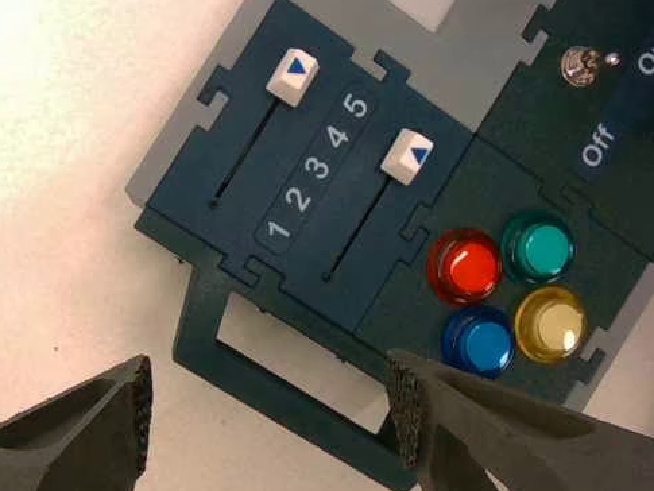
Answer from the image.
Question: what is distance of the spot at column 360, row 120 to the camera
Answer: Looks like 24.4 cm.

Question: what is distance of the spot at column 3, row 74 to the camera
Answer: Looks like 28.0 cm.

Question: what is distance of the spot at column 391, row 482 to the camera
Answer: Looks like 25.2 cm.

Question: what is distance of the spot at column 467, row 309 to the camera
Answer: Looks like 25.6 cm.

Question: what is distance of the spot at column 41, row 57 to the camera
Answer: Looks like 28.5 cm.

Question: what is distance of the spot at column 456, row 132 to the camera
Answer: Looks like 25.5 cm.

